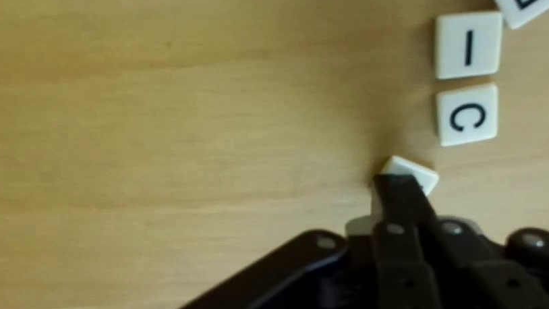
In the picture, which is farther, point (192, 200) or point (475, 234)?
point (192, 200)

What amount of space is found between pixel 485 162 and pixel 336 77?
6.2cm

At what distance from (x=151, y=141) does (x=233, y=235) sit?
4.8 centimetres

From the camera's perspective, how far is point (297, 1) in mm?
140

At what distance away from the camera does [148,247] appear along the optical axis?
191mm

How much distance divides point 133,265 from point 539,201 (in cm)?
15.5

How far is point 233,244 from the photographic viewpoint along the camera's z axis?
18.9cm

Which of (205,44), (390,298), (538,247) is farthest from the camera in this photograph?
(205,44)

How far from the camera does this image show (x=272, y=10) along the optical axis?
142mm

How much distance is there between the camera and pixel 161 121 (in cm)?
16.2

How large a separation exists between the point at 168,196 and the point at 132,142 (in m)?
0.02

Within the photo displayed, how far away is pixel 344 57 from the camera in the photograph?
0.15 m

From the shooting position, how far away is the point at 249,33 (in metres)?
0.15

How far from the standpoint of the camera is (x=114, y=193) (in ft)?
0.58

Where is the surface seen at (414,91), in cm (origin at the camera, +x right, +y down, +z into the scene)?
(4.4, -2.0, 15.3)

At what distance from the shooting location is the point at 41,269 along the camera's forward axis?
19.8cm

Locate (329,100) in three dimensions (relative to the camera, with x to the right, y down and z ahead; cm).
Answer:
(1.8, -1.7, 15.6)

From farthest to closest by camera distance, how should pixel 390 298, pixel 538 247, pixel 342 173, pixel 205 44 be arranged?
1. pixel 342 173
2. pixel 205 44
3. pixel 538 247
4. pixel 390 298

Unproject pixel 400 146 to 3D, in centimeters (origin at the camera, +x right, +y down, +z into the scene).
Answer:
(4.3, -0.3, 16.5)

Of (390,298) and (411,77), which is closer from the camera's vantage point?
(390,298)

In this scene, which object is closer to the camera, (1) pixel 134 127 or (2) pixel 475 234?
(2) pixel 475 234

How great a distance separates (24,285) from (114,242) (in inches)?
1.77
